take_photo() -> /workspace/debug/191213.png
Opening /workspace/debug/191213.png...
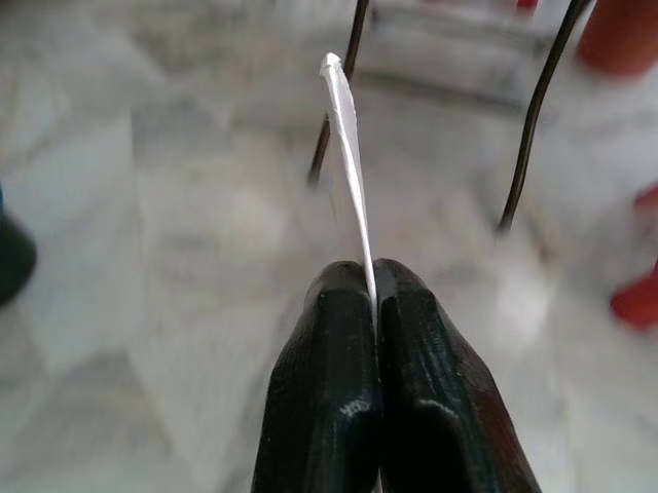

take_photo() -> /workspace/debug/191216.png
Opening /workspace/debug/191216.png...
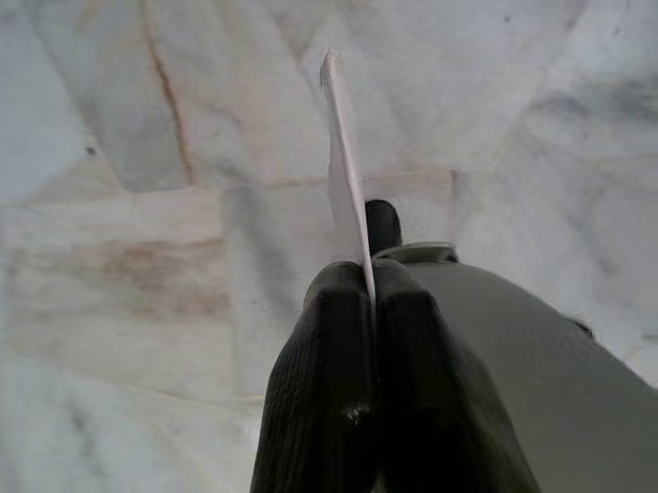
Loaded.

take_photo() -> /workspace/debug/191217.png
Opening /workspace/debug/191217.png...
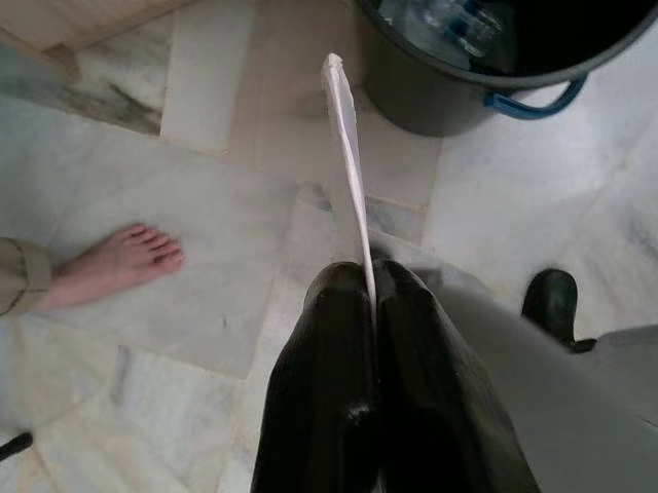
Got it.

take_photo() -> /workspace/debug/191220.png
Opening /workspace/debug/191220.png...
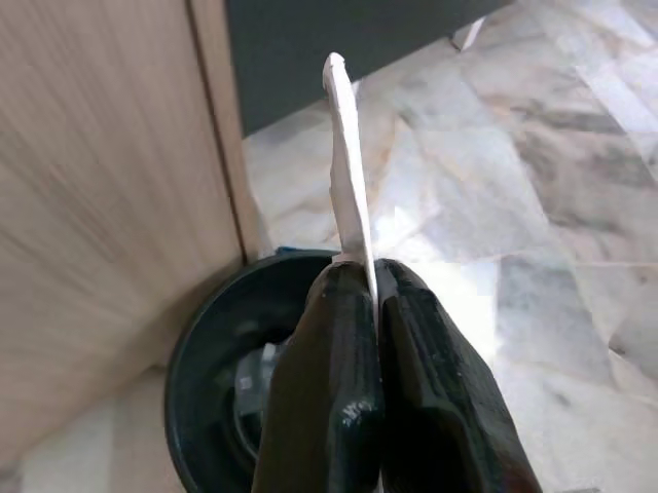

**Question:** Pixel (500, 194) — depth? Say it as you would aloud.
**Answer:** Eighty-eight centimetres

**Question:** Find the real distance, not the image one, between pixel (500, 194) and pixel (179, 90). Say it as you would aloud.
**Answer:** Seventy-eight centimetres

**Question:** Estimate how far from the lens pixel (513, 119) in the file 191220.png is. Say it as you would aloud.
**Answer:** Ninety-seven centimetres

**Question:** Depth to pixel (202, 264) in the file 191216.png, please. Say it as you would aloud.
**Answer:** Sixty-three centimetres

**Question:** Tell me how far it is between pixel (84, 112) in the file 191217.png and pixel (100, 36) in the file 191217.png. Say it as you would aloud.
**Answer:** Twelve centimetres

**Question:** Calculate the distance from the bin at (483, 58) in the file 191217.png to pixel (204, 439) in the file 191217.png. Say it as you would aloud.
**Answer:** Seventy centimetres

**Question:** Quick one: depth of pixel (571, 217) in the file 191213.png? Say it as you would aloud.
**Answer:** Eighty-seven centimetres

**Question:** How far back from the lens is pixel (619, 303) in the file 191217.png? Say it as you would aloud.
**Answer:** Sixty-one centimetres

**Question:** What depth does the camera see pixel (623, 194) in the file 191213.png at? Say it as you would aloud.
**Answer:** Ninety centimetres

